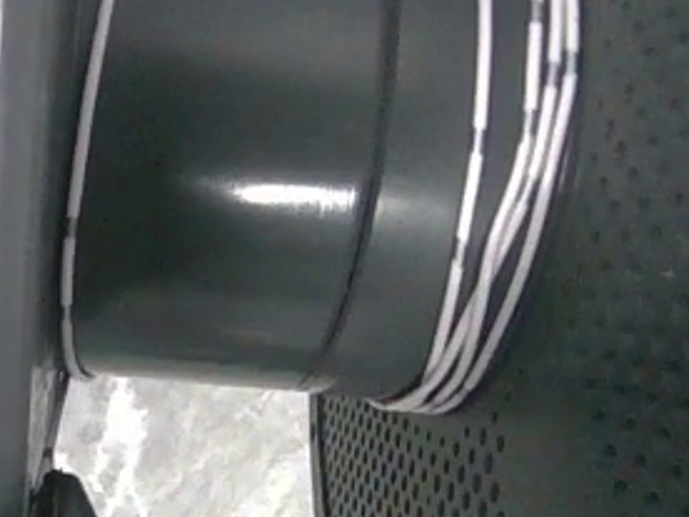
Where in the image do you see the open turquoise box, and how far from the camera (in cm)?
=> can't see any open turquoise box
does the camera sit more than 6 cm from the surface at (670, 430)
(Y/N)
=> Y
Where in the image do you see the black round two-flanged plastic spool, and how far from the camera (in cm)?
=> (240, 131), 14.0 cm
